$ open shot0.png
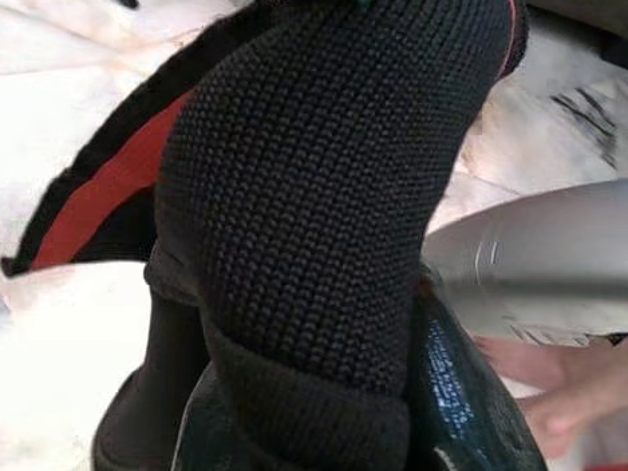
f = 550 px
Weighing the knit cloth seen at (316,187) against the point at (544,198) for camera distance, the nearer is the knit cloth seen at (316,187).
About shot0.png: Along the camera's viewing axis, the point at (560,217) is 310 millimeters out.
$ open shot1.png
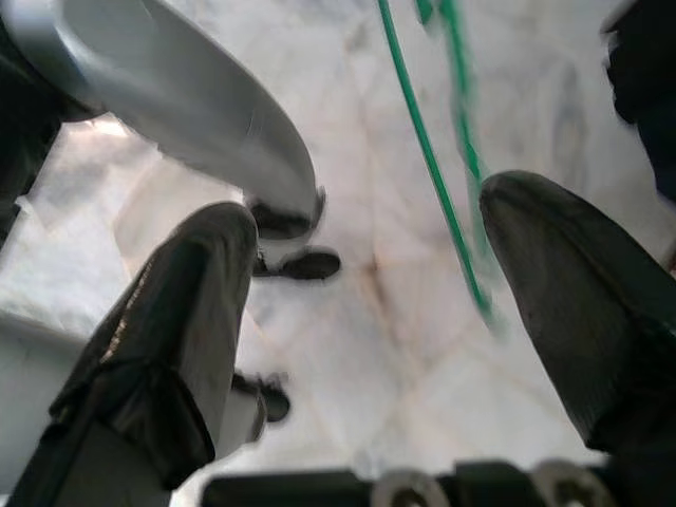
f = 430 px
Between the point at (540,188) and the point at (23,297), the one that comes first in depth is the point at (540,188).
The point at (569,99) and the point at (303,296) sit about 747 millimeters from each other.
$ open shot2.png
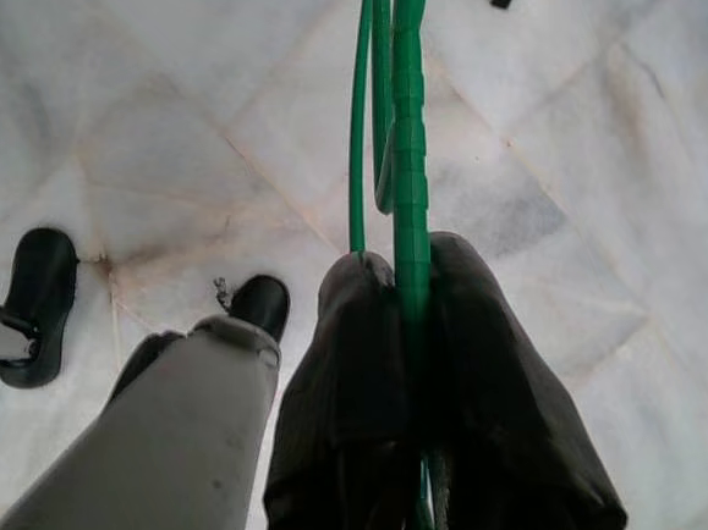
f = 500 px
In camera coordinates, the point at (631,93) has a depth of 649 millimeters.
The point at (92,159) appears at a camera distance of 581 millimeters.
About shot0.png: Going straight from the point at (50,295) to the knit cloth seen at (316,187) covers 855 millimeters.
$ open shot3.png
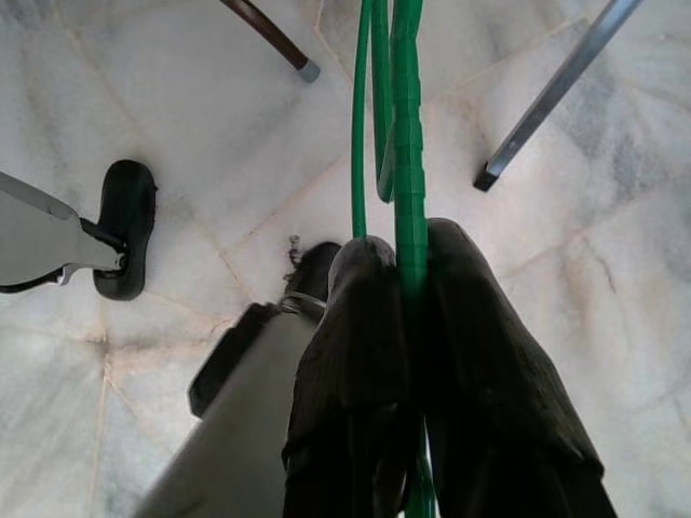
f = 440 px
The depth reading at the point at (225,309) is 610 millimeters.
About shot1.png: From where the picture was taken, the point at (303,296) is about 836 millimeters away.
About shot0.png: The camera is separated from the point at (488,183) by 1058 millimeters.
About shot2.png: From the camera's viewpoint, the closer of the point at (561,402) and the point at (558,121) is the point at (561,402).
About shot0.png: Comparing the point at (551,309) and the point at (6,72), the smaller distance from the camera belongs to the point at (551,309).
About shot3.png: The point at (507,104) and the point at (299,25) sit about 296 millimeters from each other.
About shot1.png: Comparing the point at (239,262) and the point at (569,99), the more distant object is the point at (569,99).
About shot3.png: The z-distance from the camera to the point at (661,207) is 614 millimeters.
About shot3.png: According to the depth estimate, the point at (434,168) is 589 millimeters from the camera.
